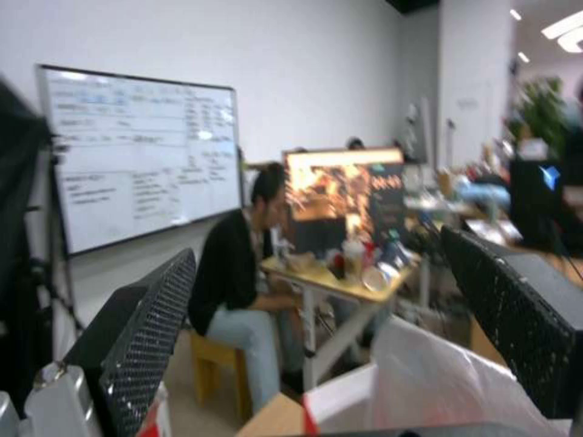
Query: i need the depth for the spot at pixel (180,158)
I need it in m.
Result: 2.34 meters.
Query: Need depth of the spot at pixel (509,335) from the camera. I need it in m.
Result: 0.08 meters.
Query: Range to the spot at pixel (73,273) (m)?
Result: 1.97 meters.
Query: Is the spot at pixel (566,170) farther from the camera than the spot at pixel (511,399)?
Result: Yes.
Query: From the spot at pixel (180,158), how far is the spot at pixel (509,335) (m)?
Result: 2.48 meters.
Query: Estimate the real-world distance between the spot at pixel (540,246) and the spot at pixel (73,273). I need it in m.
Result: 2.76 meters.
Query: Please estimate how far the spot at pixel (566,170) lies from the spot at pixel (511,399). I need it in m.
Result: 1.52 meters.
